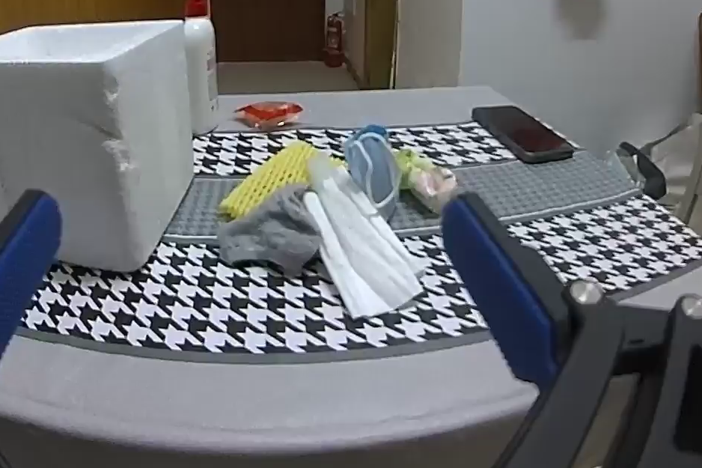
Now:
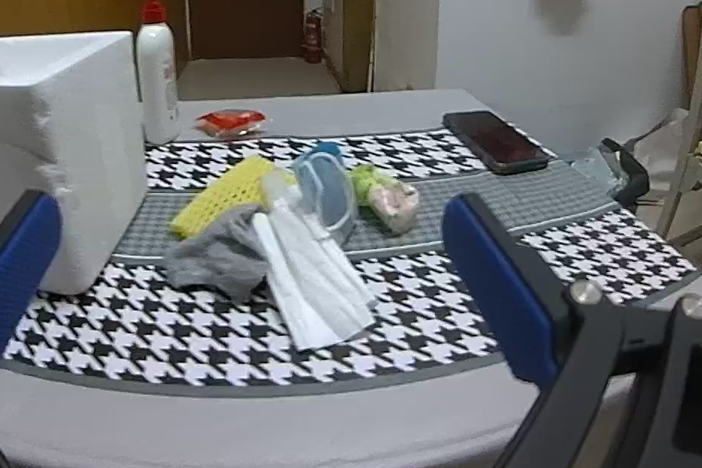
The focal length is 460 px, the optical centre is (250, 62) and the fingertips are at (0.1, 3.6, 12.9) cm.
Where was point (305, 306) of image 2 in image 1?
[356, 278]
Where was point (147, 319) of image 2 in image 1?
[203, 293]
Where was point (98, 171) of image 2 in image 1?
[156, 150]
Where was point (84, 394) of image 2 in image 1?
[145, 365]
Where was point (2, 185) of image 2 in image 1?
[64, 162]
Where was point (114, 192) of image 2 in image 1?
[168, 172]
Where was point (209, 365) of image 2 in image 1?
[268, 334]
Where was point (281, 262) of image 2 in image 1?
[332, 237]
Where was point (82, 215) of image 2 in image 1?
[142, 191]
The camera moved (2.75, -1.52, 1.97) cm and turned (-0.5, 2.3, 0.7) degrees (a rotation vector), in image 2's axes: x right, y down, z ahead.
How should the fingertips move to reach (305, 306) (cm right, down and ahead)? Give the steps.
In image 1: (356, 278)
Lens distortion: too large to triangulate
Depth by eye: about 26.9 cm
Right of the camera: about 3.6 cm
Down from the camera: about 15.9 cm
Offset = (right, down, depth) - fingertips = (3.6, 15.9, 26.9) - (0.1, 3.6, 12.9) = (3.5, 12.3, 14.0) cm
Between the fingers? no
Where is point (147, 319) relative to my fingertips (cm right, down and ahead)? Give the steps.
In image 1: (203, 293)
Lens distortion: too large to triangulate
Depth by eye: about 26.9 cm
Right of the camera: about -7.0 cm
Down from the camera: about 17.3 cm
Offset = (right, down, depth) - fingertips = (-7.0, 17.3, 26.9) - (0.1, 3.6, 12.9) = (-7.1, 13.7, 14.0) cm
Between the fingers? no
